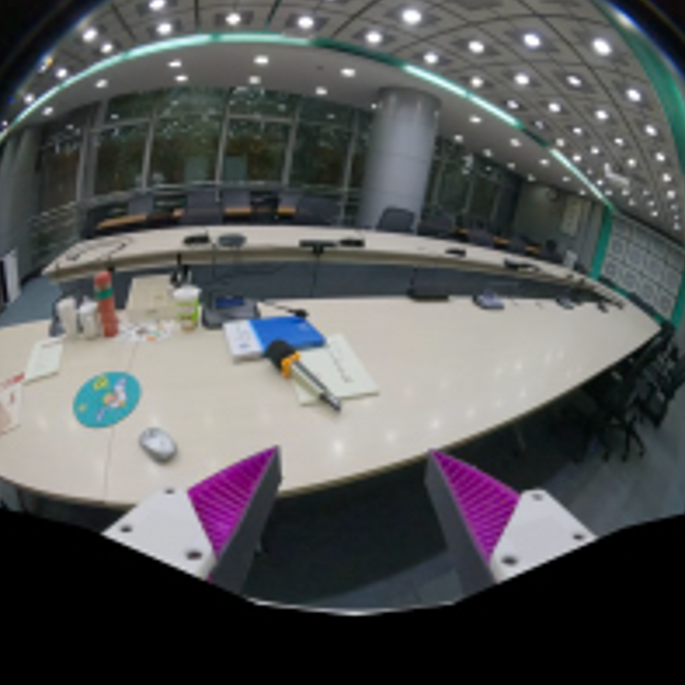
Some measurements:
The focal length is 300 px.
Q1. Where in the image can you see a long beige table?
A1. (488, 352)

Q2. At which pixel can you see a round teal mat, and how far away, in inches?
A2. (106, 398), 23.3 in

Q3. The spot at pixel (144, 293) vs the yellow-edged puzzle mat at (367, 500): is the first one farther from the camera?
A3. not visible

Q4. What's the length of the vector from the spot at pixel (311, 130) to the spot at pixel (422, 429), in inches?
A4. 232.3 in

